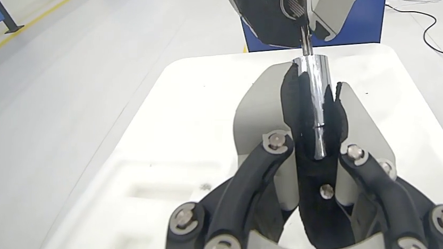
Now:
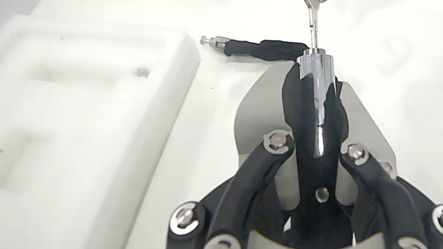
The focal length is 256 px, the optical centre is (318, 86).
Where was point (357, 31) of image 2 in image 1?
hidden
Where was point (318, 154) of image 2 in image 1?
moved
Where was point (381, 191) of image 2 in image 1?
on the gripper
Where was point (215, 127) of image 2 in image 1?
hidden
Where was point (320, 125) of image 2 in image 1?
moved
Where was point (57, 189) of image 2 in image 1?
out of view
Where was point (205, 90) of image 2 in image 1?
hidden
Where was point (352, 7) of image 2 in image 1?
hidden
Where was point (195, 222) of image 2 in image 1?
on the gripper
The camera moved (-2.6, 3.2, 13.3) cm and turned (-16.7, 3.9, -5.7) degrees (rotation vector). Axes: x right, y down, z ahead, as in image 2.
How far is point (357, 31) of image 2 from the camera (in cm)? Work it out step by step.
In image 1: hidden, so can't triangulate
Estimated depth: about 33.2 cm
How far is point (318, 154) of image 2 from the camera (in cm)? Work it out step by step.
In image 1: it moved, so can't triangulate
Estimated depth: about 10.8 cm
